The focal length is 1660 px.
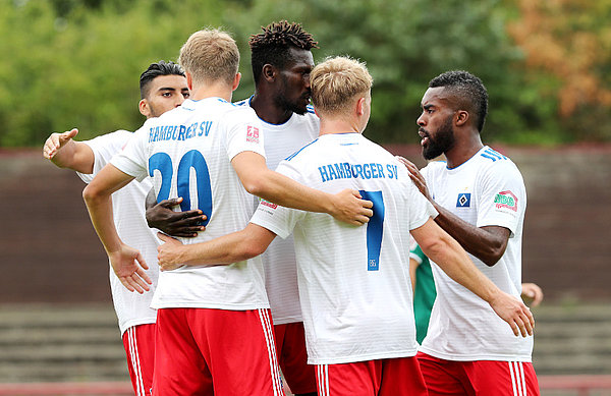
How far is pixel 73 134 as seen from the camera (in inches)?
358

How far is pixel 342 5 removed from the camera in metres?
41.2

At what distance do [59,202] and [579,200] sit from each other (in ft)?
33.1

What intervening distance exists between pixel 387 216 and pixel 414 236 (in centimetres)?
37

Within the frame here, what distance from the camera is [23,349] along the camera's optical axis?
1189 inches

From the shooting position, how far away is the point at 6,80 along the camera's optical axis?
40969mm

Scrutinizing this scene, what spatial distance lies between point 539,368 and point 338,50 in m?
13.7

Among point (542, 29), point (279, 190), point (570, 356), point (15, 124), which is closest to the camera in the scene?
point (279, 190)

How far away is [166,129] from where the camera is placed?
8.29m

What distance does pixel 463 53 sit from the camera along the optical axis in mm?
41687

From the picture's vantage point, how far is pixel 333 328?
7770mm

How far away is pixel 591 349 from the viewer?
28844 millimetres

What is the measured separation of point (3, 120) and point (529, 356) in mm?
32534

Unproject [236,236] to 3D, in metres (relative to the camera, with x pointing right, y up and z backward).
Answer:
(-0.32, -0.18, -7.84)

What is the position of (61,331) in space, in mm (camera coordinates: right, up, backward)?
(-4507, -2465, -30734)

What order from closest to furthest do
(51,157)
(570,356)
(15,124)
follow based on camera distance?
(51,157) → (570,356) → (15,124)

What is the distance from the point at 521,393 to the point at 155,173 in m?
2.29

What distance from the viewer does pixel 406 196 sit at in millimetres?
8008

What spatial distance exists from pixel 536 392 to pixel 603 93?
3865 cm

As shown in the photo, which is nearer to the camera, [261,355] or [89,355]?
[261,355]

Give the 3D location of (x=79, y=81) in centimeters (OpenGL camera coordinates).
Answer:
(-552, 284, -4069)

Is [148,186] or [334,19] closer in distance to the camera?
[148,186]
